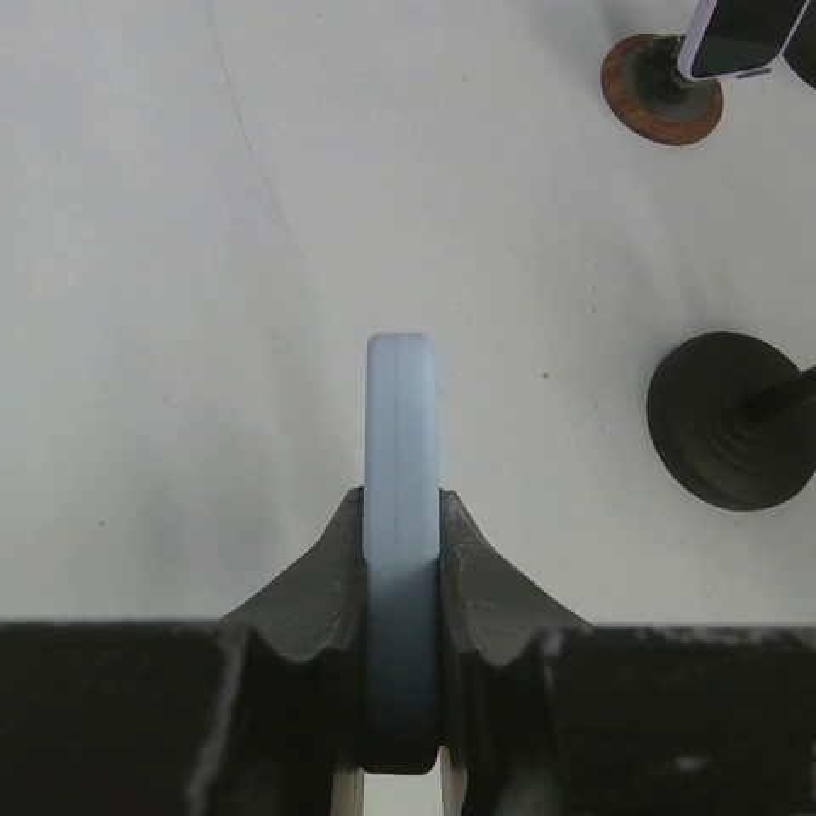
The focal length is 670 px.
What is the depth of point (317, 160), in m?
0.412
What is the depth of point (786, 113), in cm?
50.0
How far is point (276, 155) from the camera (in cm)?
40.8
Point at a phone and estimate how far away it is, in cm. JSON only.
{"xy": [735, 38], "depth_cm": 40.0}
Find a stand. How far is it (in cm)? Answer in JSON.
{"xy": [667, 109], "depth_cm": 46.4}
